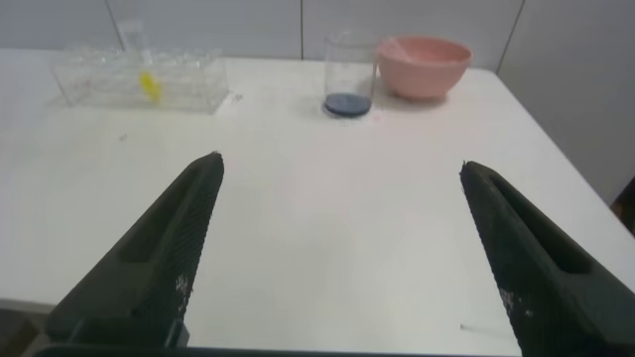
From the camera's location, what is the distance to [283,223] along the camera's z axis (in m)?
0.322

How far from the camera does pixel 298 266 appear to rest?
28.2cm

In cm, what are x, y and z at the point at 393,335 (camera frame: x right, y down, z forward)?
(5.7, 11.3, 23.6)

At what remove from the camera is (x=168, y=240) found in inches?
3.15

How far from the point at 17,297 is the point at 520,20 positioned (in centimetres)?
80.8

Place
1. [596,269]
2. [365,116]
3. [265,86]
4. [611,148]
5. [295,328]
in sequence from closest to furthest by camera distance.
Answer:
[596,269]
[295,328]
[365,116]
[265,86]
[611,148]

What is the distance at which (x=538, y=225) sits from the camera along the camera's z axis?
0.089 metres

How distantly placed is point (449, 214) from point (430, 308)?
0.115m

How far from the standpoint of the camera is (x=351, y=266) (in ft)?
0.926

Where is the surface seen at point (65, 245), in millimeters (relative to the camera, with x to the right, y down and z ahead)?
(-234, 60, 299)

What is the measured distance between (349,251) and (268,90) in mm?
369

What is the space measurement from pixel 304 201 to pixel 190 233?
0.255 metres

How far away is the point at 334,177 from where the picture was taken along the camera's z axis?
1.243ft

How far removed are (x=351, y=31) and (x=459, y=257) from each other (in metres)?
0.510

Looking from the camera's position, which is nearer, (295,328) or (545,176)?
(295,328)

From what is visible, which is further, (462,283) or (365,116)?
(365,116)

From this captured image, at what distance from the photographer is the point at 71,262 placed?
0.934 ft

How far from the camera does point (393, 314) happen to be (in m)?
0.248

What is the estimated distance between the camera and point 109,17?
67.2 centimetres

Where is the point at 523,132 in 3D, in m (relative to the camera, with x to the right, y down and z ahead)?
(0.300, -0.072, 0.461)

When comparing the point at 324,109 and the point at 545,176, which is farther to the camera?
the point at 324,109

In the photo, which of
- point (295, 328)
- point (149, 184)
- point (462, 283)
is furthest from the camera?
point (149, 184)

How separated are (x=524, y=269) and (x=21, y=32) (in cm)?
101.5
